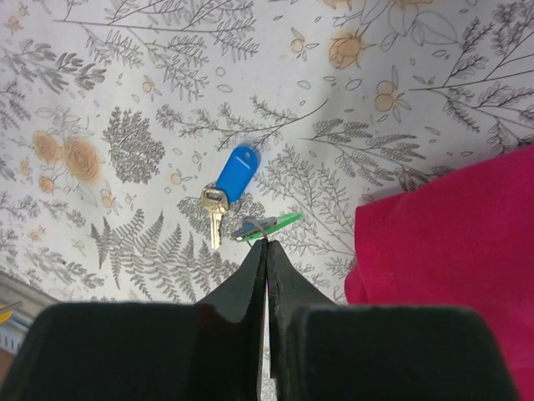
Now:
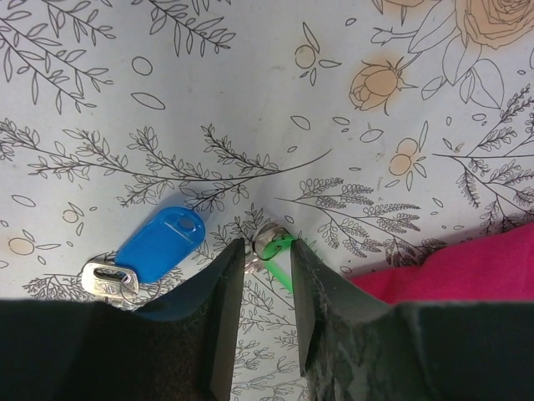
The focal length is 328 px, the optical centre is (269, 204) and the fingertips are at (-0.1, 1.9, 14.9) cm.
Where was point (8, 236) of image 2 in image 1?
[171, 172]
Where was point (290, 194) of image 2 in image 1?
[309, 134]
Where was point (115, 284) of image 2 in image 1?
[217, 203]
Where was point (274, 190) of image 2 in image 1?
[298, 133]
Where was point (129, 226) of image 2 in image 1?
[222, 164]
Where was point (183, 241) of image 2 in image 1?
[247, 169]
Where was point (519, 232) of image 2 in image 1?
[523, 156]
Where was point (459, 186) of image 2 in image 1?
[448, 114]
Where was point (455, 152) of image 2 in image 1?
[429, 85]
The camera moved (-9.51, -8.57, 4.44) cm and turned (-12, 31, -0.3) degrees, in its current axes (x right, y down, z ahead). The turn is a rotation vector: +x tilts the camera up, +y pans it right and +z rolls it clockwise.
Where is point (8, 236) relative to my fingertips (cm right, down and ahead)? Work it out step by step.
Same point in image 1: (171, 172)
Lens distortion: small
With the camera's turn undone = (171, 172) rotated by (12, -31, 0.3) degrees = (-107, 66)
Disparity in y = 66 − 236 = -170 px
Pixels from centre = 66 − 204 = -138 px
Depth = (focal length × move down − pixels from centre × move ahead) / disparity = (328 × (-8.57) − (-138) × 4.44) / (-170) = (-2810.96 − (-612.72)) / (-170) = -2198.24 / (-170) = 12.9 cm
Right of the camera = (x − centre x) × depth / focal length = (8 − 269) × 12.9 / 328 = -10.3 cm
Down from the camera = (y − centre y) × depth / focal length = (236 − 204) × 12.9 / 328 = 1.3 cm
Offset = (right, down, depth) − fingertips = (-10.3, 1.3, 12.9) − (-0.1, 1.9, 14.9) = (-10.2, -0.6, -2.0) cm
Between the fingers? no
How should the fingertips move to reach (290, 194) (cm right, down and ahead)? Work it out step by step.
Same point in image 1: (309, 134)
Lens distortion: small
With the camera's turn undone = (309, 134) rotated by (12, -31, 0.3) degrees = (118, 45)
Disparity in x = 118 − 290 = -172 px
Pixels from centre = 118 − 269 = -151 px
Depth = (focal length × move right − pixels from centre × move ahead) / disparity = (328 × (-9.51) − (-151) × 4.44) / (-172) = (-3119.28 − (-670.44)) / (-172) = -2448.84 / (-172) = 14.2 cm
Right of the camera = (x − centre x) × depth / focal length = (290 − 269) × 14.2 / 328 = 0.9 cm
Down from the camera = (y − centre y) × depth / focal length = (194 − 204) × 14.2 / 328 = -0.4 cm
Offset = (right, down, depth) − fingertips = (0.9, -0.4, 14.2) − (-0.1, 1.9, 14.9) = (1.0, -2.3, -0.7) cm
Between the fingers? no
